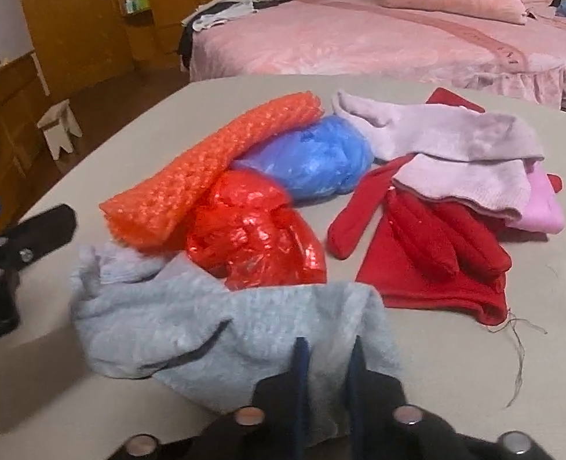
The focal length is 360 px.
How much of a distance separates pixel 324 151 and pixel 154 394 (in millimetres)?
163

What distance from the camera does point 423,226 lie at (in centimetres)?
17.3

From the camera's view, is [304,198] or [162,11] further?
[162,11]

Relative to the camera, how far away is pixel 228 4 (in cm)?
154.2

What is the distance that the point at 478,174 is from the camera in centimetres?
18.4

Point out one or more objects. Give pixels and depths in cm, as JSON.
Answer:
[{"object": "grey cloth", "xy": [221, 324], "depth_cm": 13.1}, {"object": "blue plastic bag", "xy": [314, 156], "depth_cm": 20.9}, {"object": "red plastic bag", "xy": [256, 238], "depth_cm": 16.3}, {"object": "pink bed", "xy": [413, 35], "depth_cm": 80.4}]

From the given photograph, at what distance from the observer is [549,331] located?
0.421 ft

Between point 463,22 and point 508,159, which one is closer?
point 508,159

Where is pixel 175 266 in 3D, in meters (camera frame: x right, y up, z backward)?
(-0.054, -0.018, -0.172)

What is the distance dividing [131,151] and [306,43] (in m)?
0.603

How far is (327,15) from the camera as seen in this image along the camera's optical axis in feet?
3.682

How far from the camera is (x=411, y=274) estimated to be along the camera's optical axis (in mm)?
163

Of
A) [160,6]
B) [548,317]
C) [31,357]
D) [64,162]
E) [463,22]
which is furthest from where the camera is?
[160,6]

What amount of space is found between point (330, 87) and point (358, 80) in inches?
1.52

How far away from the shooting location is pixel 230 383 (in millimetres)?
128

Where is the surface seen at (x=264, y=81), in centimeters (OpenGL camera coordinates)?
(-2.8, 19.3, -43.8)

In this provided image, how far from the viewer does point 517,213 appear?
6.04 inches

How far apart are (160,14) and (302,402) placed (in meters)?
3.359
